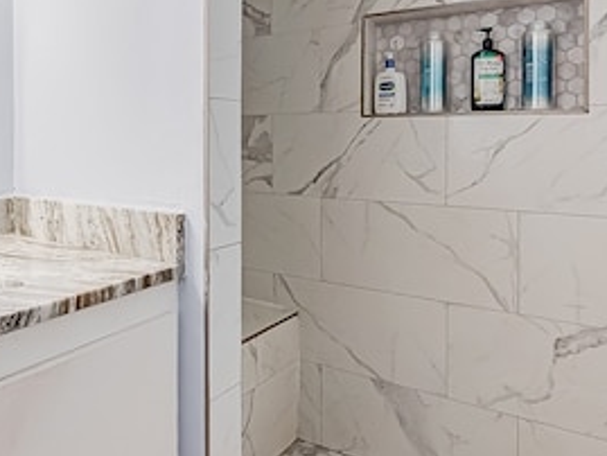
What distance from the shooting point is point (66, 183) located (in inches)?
54.1

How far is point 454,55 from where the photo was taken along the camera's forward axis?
2217mm

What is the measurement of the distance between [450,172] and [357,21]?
606 millimetres

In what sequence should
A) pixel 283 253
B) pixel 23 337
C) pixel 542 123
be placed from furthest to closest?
1. pixel 283 253
2. pixel 542 123
3. pixel 23 337

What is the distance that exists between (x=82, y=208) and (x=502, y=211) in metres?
1.33

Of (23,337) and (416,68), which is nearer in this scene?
(23,337)

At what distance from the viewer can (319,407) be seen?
2.50 metres

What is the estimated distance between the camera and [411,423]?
235 cm

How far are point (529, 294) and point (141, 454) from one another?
1.38 metres

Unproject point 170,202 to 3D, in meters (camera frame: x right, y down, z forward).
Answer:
(-0.27, -0.05, 1.25)

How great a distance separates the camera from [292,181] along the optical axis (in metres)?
2.44

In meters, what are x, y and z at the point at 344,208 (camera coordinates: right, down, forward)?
(0.12, -0.08, 2.35)

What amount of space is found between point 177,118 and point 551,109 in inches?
51.4

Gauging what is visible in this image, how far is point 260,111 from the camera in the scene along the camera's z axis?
8.06ft

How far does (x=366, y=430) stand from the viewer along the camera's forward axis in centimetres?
242

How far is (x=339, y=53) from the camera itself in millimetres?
2279

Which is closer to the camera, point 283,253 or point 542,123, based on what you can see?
point 542,123

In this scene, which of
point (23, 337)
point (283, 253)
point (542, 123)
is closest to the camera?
point (23, 337)

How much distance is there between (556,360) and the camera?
83.7 inches

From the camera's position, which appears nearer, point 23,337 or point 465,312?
point 23,337

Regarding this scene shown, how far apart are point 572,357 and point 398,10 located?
118cm

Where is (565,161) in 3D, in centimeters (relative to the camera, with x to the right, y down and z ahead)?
(72, -21, 203)

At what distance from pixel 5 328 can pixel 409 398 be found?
1718mm
